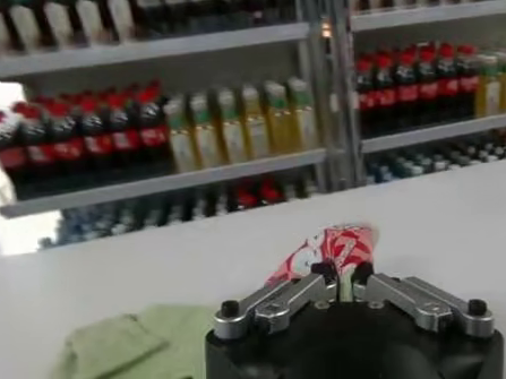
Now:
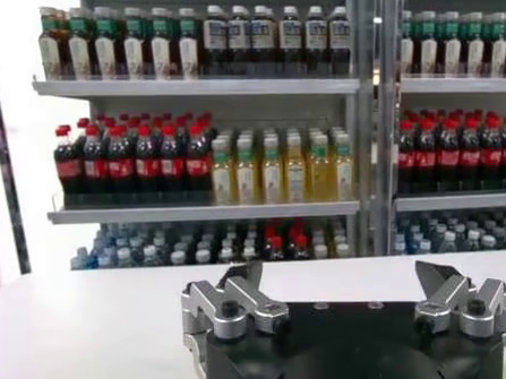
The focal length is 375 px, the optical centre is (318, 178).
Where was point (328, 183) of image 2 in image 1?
[292, 134]
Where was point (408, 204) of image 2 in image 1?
[373, 144]
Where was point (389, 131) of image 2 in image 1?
[346, 74]
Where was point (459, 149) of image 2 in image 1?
[416, 83]
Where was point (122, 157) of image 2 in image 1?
[70, 137]
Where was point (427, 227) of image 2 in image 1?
[395, 166]
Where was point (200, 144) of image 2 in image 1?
[153, 112]
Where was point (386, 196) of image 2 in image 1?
[351, 140]
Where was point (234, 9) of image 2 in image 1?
out of view
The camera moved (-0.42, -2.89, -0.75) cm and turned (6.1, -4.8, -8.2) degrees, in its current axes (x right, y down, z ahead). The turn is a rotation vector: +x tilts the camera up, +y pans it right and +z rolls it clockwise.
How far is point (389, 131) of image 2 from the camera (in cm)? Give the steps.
Same point in image 1: (346, 74)
Lens distortion: small
Without the rotation = (346, 74) rotated by (-6.1, 4.8, 8.2) degrees = (388, 122)
Disparity in y = 122 - 131 = -9 px, too small to triangulate
Depth by eye: about 98.5 cm
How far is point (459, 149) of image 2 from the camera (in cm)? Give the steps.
Same point in image 1: (416, 83)
Lens distortion: small
Without the rotation = (416, 83) rotated by (-6.1, 4.8, 8.2) degrees = (458, 140)
Disparity in y = 140 - 149 = -9 px, too small to triangulate
Depth by eye: about 117.4 cm
